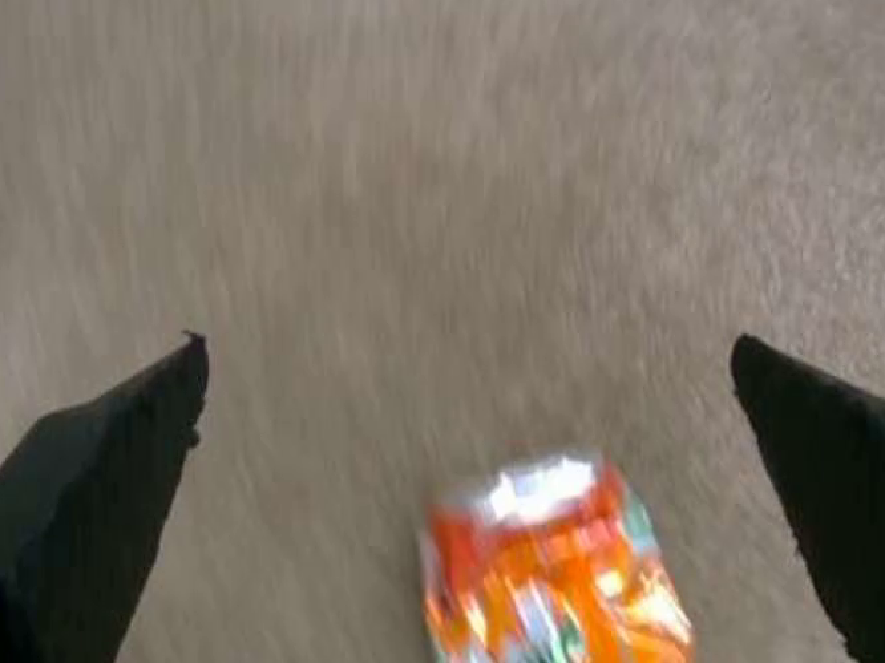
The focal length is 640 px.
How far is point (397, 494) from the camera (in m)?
0.23
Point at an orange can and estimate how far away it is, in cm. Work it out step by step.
Position in the image: (553, 625)
Edge pixels: (434, 659), (681, 603)
Size in pixels = √((681 − 434)² + (659 − 603)²) = 253 px
Actual size ≈ 9.2 cm
Distance from the camera = focal length × actual size / size in pixels = 640 × 9.2 / 253 = 23.3 cm
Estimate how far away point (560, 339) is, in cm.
25.7
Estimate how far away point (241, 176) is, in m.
0.25
